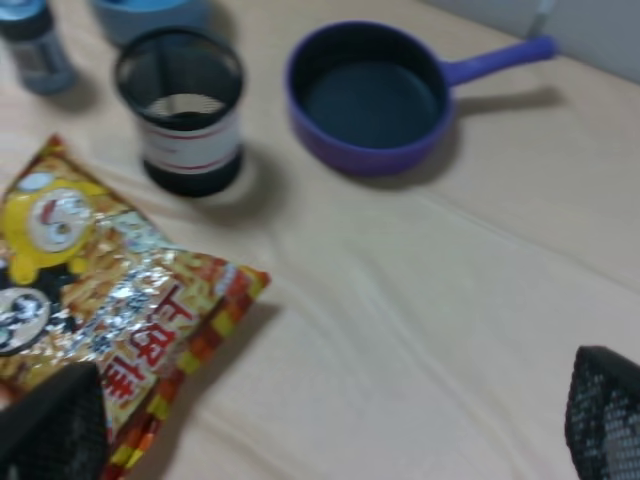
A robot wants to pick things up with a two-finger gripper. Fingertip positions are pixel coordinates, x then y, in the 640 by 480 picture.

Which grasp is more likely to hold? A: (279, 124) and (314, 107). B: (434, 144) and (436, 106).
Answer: A

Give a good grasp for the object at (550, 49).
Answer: [[414, 123], [455, 122]]

